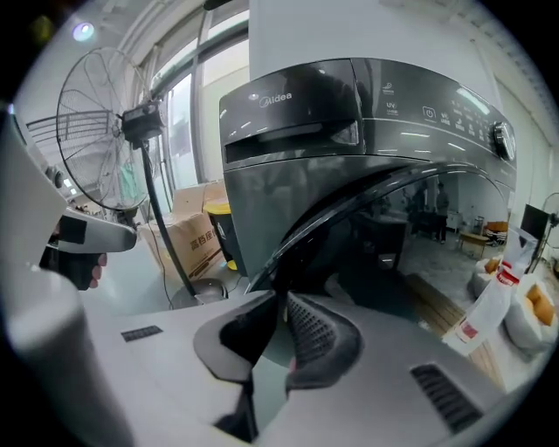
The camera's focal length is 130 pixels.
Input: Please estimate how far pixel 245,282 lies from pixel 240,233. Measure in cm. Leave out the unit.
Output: 85.1
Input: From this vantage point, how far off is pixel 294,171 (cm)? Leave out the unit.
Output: 16.2
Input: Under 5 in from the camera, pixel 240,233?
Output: no
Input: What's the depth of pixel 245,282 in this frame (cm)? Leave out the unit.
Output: 94.3
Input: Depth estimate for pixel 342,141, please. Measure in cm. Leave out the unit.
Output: 12.9
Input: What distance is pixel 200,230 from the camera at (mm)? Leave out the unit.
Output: 1008
